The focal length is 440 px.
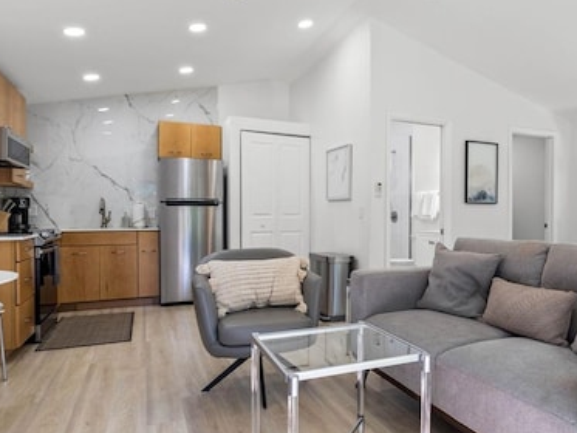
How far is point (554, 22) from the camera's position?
3.33m

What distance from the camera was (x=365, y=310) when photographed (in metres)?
2.59

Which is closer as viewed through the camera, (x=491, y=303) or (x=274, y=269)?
(x=491, y=303)

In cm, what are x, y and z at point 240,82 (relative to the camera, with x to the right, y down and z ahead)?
(-58, -171, 583)

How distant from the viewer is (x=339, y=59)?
458cm

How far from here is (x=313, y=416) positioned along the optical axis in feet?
7.53

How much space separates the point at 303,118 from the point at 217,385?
3604 millimetres

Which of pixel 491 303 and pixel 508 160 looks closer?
pixel 491 303

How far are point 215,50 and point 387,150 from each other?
1919 mm

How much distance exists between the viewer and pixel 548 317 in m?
1.87

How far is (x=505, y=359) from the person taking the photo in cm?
163

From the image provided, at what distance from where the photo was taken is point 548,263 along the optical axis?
84.3 inches

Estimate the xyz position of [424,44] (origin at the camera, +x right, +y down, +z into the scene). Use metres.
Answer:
(1.34, -1.69, 4.20)

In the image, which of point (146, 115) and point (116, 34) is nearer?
point (116, 34)

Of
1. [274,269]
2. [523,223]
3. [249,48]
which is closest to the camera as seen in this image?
[274,269]

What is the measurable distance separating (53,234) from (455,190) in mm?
3953

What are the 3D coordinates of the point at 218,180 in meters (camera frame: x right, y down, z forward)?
(-0.77, -0.42, 5.31)

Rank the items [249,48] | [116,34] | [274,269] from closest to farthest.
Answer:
[274,269] → [116,34] → [249,48]

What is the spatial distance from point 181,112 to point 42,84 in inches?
61.2

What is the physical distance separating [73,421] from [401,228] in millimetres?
4652

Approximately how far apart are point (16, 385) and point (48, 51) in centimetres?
254

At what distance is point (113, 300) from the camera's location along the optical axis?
527 centimetres

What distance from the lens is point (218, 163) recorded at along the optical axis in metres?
5.30
